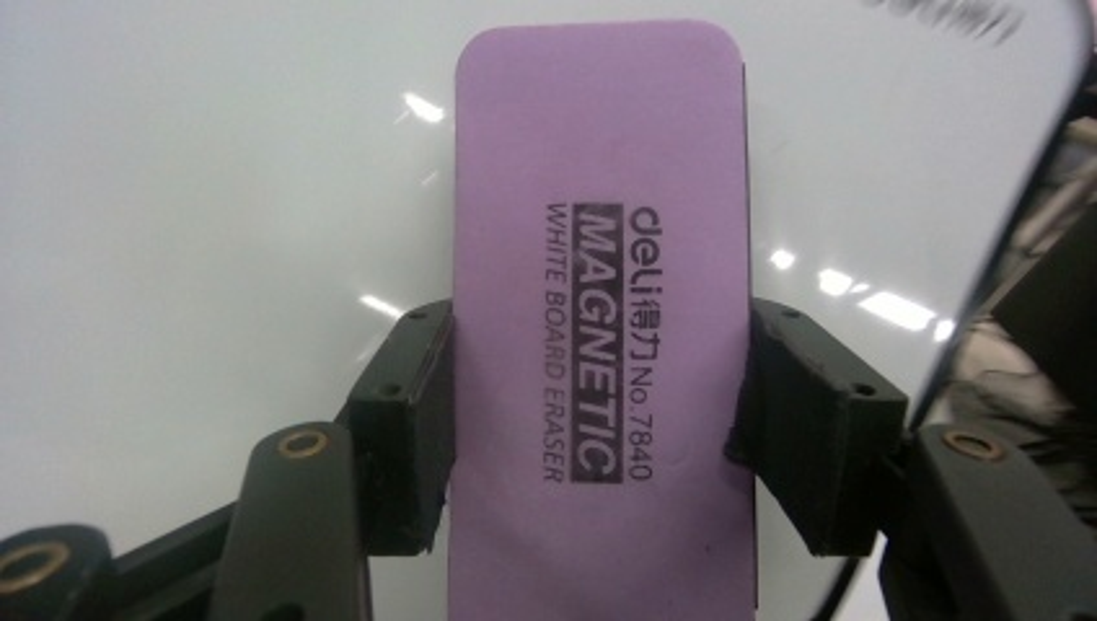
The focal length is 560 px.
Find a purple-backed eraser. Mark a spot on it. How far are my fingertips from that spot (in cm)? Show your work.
Where the fingertips would meet: at (592, 342), depth ≈ 11.2 cm
Purple-backed eraser: at (604, 531), depth ≈ 8.8 cm
Ahead = object depth - fingertip depth = 8.8 - 11.2 = -2.4 cm
Right of the fingertips ≈ 0.0 cm
Down from the fingertips ≈ 2.8 cm
Straight-line distance = √(ahead² + right² + down²) = √((-2.4)² + 0.0² + 2.8²) = 3.7 cm
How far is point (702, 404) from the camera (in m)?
0.09
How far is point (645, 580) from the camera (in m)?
0.09
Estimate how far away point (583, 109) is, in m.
0.09
